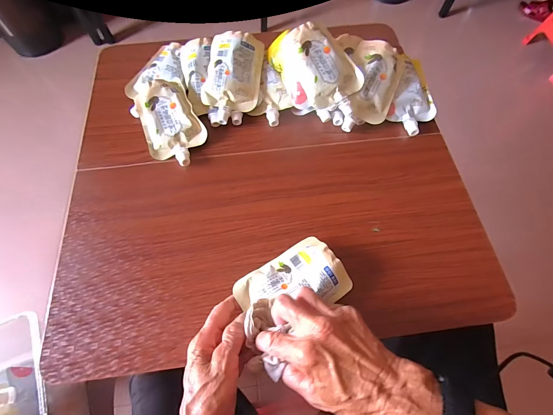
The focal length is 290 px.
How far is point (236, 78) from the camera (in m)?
0.470
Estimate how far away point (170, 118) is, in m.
0.443
